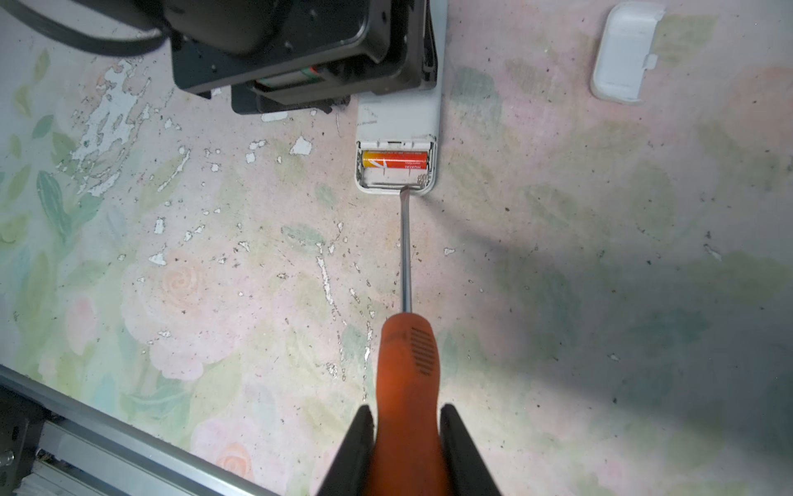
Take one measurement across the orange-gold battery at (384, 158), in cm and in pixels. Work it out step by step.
Actual span ≈ 4.5 cm
Endpoints: (361, 158), (427, 160)
Span in pixels = √((427 − 361)² + (160 − 158)²) = 66 px
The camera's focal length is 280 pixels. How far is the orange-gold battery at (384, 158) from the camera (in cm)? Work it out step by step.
Depth = focal length × actual span / span in pixels = 280 × 4.5 / 66 = 19.1 cm
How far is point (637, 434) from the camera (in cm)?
16.2
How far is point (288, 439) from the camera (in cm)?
19.6
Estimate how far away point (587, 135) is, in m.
0.175
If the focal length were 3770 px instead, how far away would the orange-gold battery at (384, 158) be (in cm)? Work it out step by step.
Depth = focal length × actual span / span in pixels = 3770 × 4.5 / 66 = 257.0 cm
